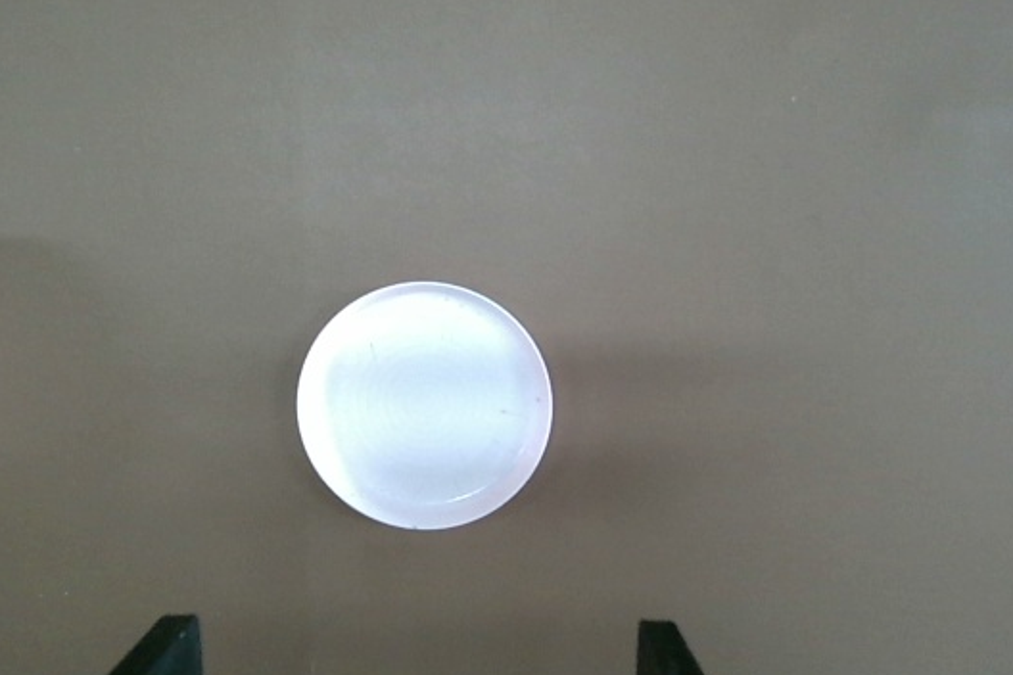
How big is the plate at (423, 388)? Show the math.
Real size ≈ 18.5 cm
Edge pixels: (298, 405), (551, 405)
Size in the image = 551 − 298 = 253 px
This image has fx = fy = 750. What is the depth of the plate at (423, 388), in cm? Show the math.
Depth = focal length × real size ÷ size in the image = 750 × 18.5 ÷ 253 = 54.8 cm
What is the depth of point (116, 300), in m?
0.542
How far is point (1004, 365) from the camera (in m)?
0.555
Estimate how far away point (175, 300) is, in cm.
54.2
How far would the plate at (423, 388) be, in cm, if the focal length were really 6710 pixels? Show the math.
Depth = focal length × real size ÷ size in the image = 6710 × 18.5 ÷ 253 = 490.7 cm
